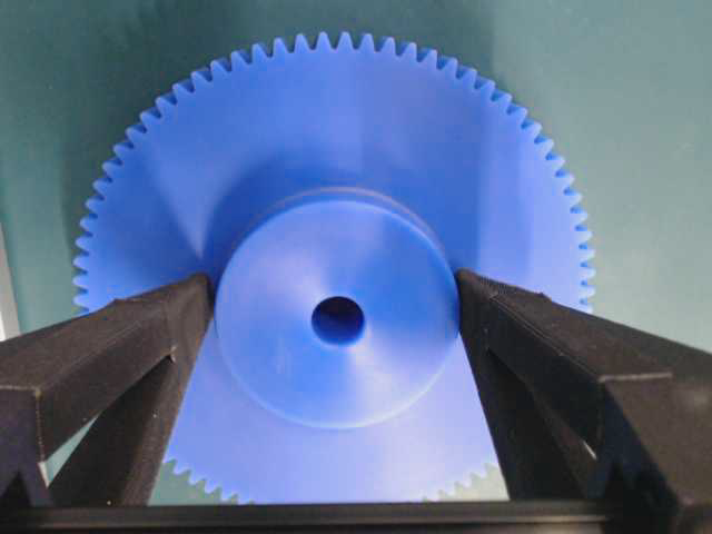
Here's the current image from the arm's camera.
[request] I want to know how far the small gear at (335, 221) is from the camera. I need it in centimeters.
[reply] 16.2 centimeters
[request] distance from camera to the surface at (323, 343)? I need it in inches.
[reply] 6.7 inches
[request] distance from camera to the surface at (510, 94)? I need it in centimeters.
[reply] 17.4 centimeters
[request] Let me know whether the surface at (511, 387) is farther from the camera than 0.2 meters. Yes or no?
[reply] no
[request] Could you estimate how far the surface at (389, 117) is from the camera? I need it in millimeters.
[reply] 165 millimeters
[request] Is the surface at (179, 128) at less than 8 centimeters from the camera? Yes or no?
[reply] no
